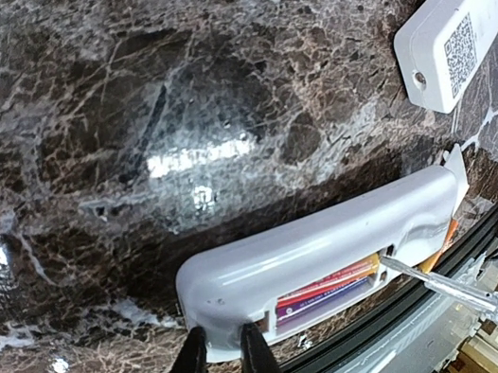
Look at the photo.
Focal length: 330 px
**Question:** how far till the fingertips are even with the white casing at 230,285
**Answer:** 0.5 cm

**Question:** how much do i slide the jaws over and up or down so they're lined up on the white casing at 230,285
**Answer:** 0.1 cm right, 1.9 cm up

